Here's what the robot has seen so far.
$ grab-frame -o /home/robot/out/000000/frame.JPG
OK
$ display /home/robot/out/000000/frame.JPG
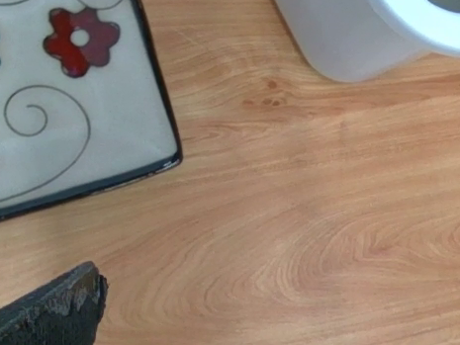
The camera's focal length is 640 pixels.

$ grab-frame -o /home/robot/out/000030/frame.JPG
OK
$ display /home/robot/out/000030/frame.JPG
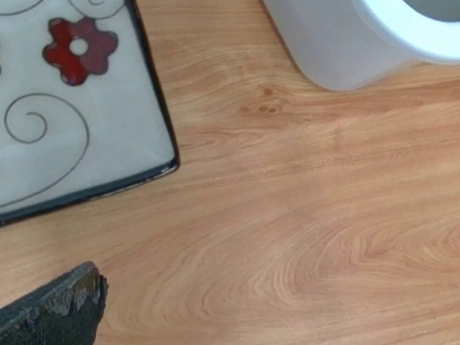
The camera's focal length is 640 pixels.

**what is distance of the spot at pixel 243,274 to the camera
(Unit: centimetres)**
36.6

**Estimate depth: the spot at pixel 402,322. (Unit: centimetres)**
38.0

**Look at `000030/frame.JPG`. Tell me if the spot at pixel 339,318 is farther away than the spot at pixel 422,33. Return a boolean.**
True

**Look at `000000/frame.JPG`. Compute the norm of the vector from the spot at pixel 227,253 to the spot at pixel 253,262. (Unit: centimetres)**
1.6

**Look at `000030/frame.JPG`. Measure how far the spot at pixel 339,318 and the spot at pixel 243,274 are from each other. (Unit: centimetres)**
6.4

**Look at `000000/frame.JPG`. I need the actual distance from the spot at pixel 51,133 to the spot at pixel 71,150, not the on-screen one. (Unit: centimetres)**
1.4

